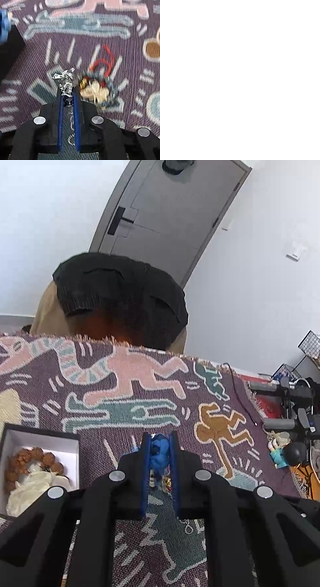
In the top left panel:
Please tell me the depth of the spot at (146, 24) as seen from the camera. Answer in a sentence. The spot at (146, 24) is at a depth of 28.3 cm.
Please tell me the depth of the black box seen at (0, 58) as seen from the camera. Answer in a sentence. The black box seen at (0, 58) is at a depth of 22.9 cm.
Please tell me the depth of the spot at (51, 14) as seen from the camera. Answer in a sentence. The spot at (51, 14) is at a depth of 33.2 cm.
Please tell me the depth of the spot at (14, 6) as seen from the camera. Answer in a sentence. The spot at (14, 6) is at a depth of 37.8 cm.
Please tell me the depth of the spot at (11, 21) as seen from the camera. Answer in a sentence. The spot at (11, 21) is at a depth of 34.0 cm.
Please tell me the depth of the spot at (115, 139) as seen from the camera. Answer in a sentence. The spot at (115, 139) is at a depth of 7.0 cm.
